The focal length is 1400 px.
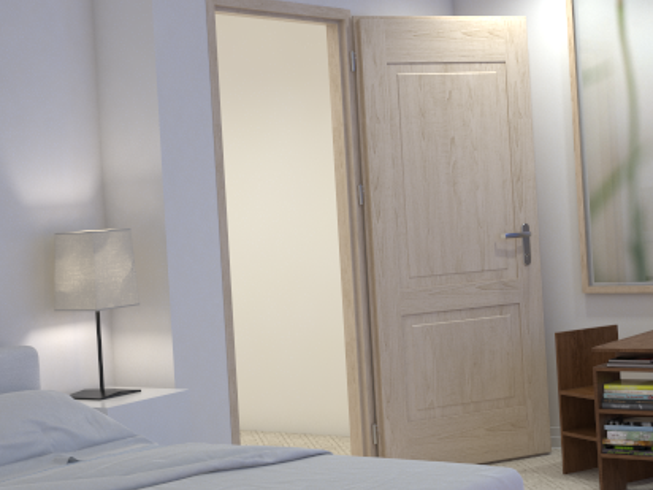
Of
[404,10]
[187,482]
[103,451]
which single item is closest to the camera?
[187,482]

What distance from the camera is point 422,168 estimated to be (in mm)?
6179

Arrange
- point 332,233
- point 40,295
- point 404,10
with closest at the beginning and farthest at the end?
1. point 40,295
2. point 404,10
3. point 332,233

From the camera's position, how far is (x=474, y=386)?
6296 millimetres

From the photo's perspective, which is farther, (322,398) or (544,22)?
(322,398)

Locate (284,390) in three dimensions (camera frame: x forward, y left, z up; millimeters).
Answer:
(7559, 220, -776)

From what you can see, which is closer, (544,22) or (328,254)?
(544,22)

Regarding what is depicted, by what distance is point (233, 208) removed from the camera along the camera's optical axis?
7.69 meters

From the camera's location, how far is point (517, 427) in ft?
20.9

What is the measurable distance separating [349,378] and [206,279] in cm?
109

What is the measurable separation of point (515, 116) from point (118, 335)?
2.16m

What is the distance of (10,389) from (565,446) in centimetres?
246

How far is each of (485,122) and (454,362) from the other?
1.09 meters

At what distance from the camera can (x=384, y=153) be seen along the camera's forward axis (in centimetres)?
610

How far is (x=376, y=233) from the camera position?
6094 mm

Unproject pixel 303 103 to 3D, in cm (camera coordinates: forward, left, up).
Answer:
(736, 12, 74)

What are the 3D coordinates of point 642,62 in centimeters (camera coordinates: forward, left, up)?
(620, -142, 82)

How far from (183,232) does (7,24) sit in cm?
96

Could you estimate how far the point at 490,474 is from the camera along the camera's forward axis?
12.1 ft

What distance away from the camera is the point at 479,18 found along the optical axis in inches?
249

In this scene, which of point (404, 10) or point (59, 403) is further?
point (404, 10)

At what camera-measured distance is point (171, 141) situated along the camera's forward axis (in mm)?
5171

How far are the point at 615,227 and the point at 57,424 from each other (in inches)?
116
